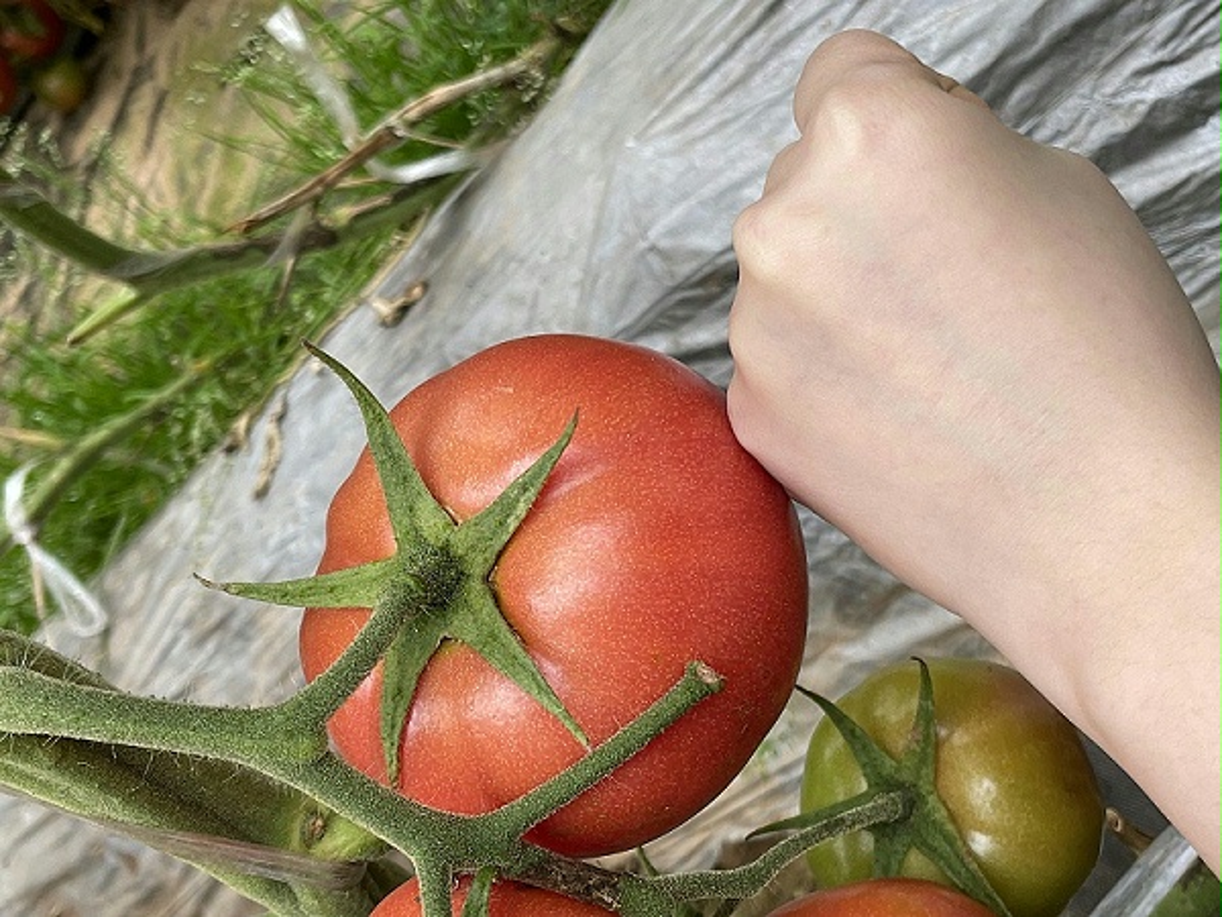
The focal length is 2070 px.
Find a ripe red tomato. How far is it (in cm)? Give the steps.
Position in the image: (587, 587)
Edges: (571, 852), (599, 339)
Size in pixels = √((599 - 571)² + (852 - 339)²) = 514 px
Actual size ≈ 9.6 cm
Depth = focal length · actual size / size in pixels = 2070 · 9.6 / 514 = 38.7 cm
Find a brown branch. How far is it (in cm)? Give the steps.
Position in the image: (400, 131)
Edges: (233, 229), (550, 37)
Size in pixels = √((550 - 233)² + (229 - 37)²) = 371 px
Actual size ≈ 10.2 cm
Depth = focal length · actual size / size in pixels = 2070 · 10.2 / 371 = 56.9 cm
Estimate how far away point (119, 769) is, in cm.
36.7
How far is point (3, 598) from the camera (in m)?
0.720
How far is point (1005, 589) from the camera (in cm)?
37.3
